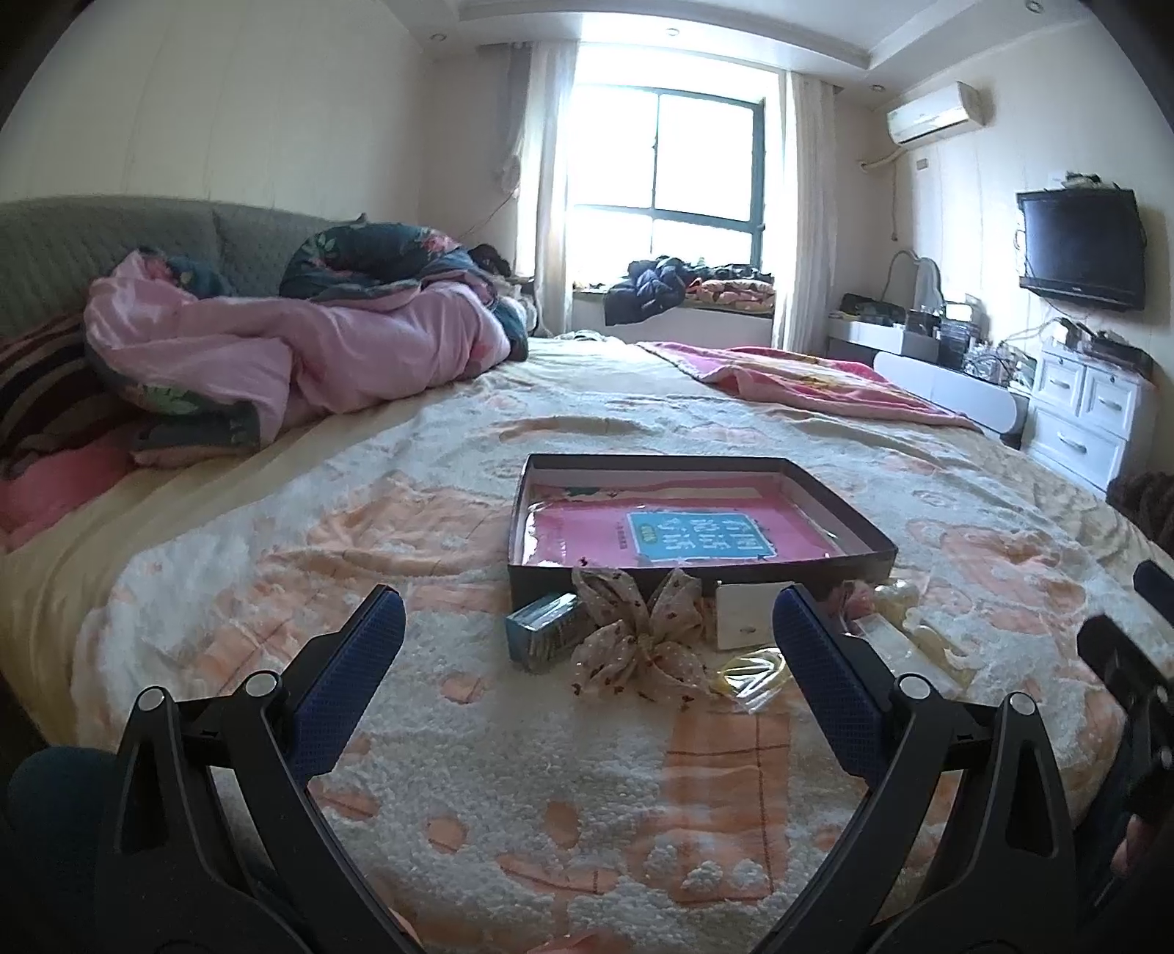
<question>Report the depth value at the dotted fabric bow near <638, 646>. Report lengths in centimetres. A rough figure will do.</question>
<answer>23 cm</answer>
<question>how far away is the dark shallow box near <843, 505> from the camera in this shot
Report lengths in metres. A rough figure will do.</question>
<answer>0.38 m</answer>
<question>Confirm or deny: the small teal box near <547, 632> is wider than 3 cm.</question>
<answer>yes</answer>
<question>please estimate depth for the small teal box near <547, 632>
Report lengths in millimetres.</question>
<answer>233 mm</answer>
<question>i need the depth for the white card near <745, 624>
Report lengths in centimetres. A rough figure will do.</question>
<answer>26 cm</answer>
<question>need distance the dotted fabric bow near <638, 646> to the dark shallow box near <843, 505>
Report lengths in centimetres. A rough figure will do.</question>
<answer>27 cm</answer>
